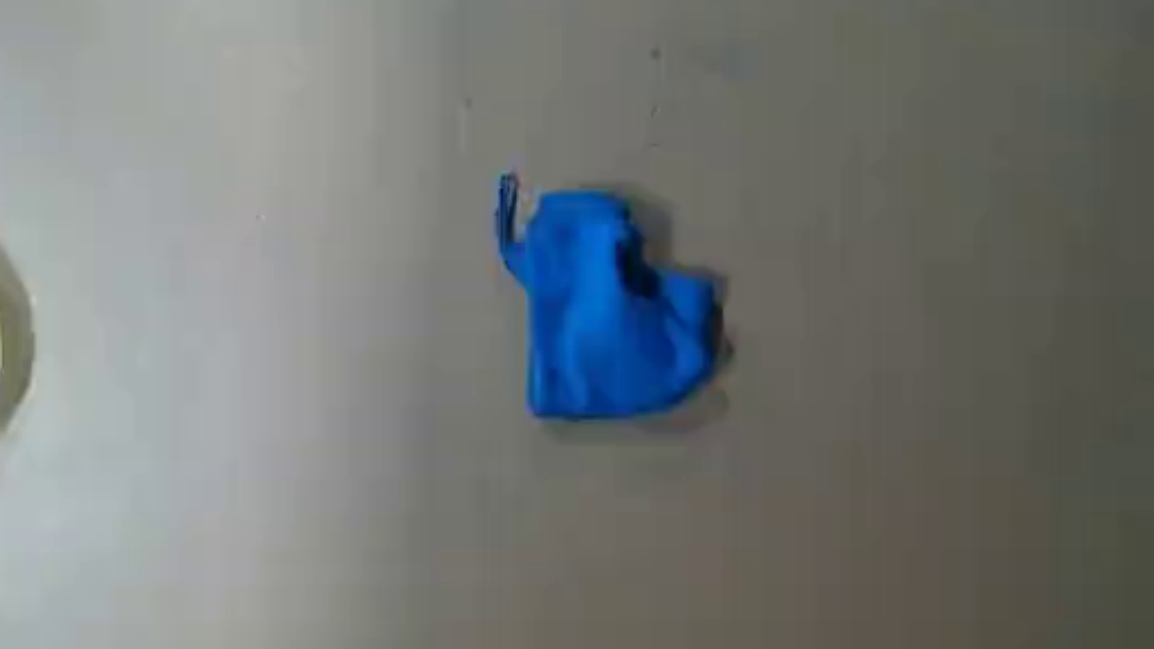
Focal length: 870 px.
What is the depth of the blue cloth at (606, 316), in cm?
54.9
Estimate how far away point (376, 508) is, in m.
0.597
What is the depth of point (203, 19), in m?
0.541
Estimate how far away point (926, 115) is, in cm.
55.3
